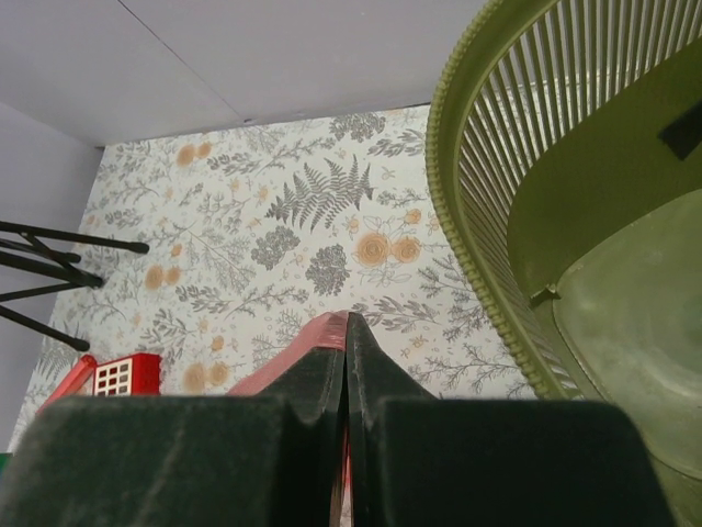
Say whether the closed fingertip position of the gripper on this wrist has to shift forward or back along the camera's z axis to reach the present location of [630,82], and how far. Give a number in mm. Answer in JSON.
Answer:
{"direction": "forward", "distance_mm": 62}

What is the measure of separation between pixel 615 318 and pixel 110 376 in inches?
23.82

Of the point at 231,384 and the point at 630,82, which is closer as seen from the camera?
the point at 630,82

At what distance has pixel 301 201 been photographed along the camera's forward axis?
555mm

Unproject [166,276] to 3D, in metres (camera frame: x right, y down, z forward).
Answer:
(-0.274, 0.011, 0.635)

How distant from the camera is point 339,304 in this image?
0.489 meters

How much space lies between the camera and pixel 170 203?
677mm

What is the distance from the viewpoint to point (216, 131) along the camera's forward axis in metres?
0.672

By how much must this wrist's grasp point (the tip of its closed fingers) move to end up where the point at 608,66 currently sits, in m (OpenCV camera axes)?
(0.120, -0.112, 0.047)

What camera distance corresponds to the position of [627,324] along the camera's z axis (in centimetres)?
35.7

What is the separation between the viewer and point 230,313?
0.559m

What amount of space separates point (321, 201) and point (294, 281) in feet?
0.347

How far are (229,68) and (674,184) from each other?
48.9 centimetres

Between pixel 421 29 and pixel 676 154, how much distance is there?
260 mm

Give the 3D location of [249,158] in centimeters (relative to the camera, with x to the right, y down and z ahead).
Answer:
(-14.7, -15.8, 62.1)

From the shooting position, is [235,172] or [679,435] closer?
[679,435]

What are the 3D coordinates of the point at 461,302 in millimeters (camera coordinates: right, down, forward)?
(109, 34, 427)

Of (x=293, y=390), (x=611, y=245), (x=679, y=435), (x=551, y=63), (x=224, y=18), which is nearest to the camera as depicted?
(x=293, y=390)

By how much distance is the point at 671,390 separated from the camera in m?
0.332

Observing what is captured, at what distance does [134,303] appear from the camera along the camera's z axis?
0.653 m

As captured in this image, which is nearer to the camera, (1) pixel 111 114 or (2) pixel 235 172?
(2) pixel 235 172

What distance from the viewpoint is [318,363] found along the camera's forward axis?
0.098 metres

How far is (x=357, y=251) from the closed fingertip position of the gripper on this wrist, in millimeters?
350

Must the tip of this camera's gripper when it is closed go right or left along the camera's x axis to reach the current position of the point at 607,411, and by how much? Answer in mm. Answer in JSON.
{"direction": "right", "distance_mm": 22}

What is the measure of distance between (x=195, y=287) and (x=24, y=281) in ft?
1.270

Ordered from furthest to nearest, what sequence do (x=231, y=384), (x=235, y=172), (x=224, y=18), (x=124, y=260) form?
1. (x=124, y=260)
2. (x=235, y=172)
3. (x=231, y=384)
4. (x=224, y=18)

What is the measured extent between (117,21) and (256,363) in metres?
0.429
